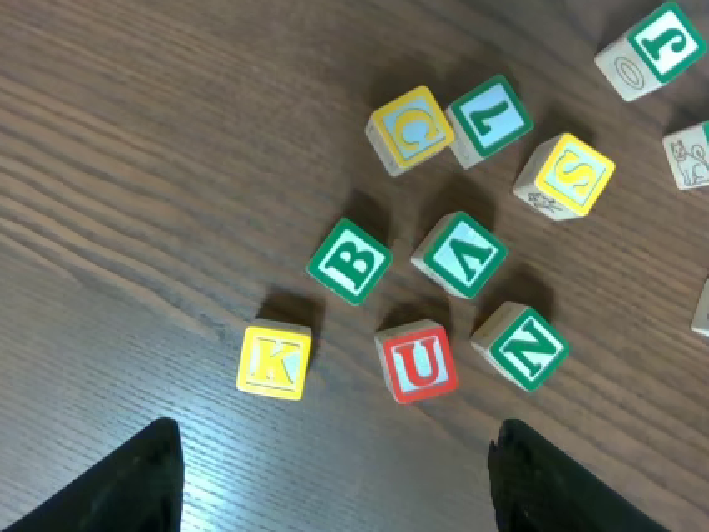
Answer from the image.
**Question:** depth from camera for the block at pixel (659, 49)
(a) 6 centimetres
(b) 12 centimetres
(c) 25 centimetres
**Answer:** c

**Question:** Before grasping the block at pixel (659, 49), does the gripper need to go left?
(a) No
(b) Yes
**Answer:** a

